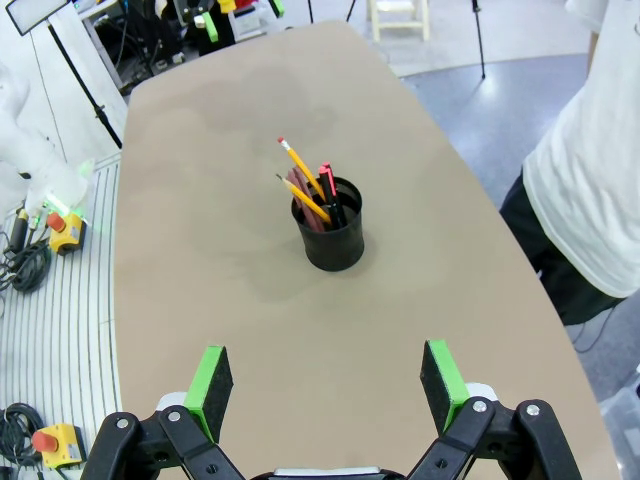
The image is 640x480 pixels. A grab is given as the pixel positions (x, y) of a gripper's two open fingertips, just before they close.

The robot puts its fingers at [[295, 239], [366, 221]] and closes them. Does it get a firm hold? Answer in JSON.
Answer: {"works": true}

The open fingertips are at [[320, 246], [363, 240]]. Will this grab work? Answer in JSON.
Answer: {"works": false, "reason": "finger_hits_object"}

